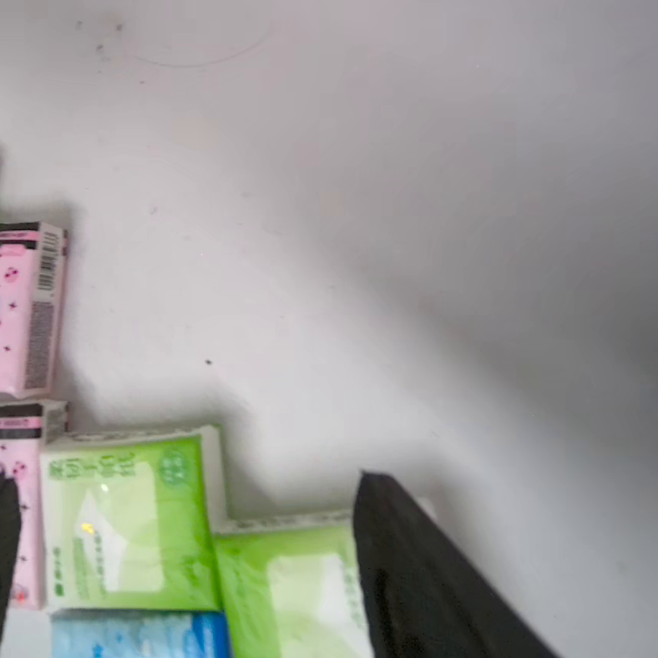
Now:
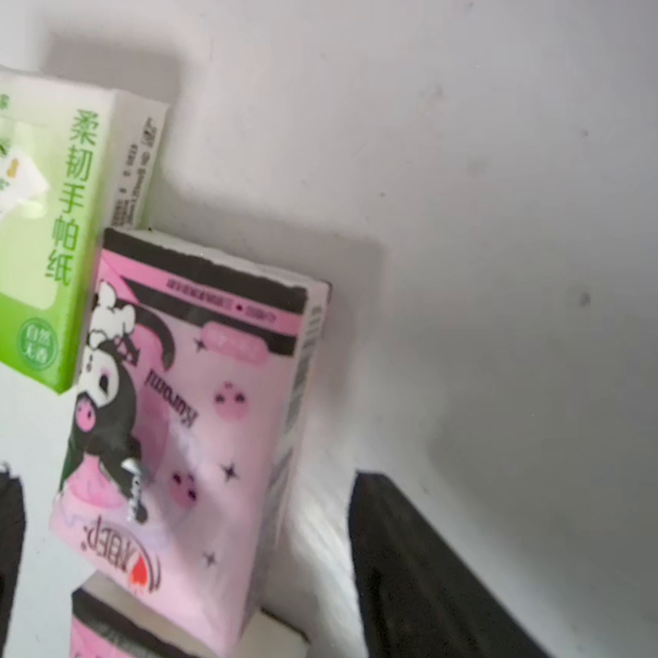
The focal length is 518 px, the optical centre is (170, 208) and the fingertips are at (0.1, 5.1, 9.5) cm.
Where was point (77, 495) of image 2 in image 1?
out of view
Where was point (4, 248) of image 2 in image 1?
out of view
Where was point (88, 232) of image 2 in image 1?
out of view
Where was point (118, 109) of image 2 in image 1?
out of view
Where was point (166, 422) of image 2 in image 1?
out of view
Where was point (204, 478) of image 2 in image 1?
[3, 313]
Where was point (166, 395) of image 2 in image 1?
out of view
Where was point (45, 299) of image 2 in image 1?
out of view
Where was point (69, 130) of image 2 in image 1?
out of view
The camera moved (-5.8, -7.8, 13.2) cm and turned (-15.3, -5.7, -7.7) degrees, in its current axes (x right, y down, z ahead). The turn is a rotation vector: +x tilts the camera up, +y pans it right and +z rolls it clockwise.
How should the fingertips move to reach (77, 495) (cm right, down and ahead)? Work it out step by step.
Same point in image 1: out of view, so can't triangulate
Depth ≈ 12.3 cm
Right of the camera ≈ -2.2 cm
Down from the camera ≈ 6.4 cm
Offset = (right, down, depth) - fingertips = (-2.2, 6.4, 12.3) - (0.1, 5.1, 9.5) = (-2.3, 1.3, 2.8) cm
Between the fingers? no
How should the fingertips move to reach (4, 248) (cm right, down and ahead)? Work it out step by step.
Same point in image 1: out of view, so can't triangulate
Depth ≈ 13.3 cm
Right of the camera = (x - centre x) · depth / focal length = (4 - 170) · 13.3 / 518 = -4.3 cm
Down from the camera = (y - centre y) · depth / focal length = (248 - 208) · 13.3 / 518 = 1.0 cm
Offset = (right, down, depth) - fingertips = (-4.3, 1.0, 13.3) - (0.1, 5.1, 9.5) = (-4.4, -4.1, 3.8) cm
Between the fingers? no
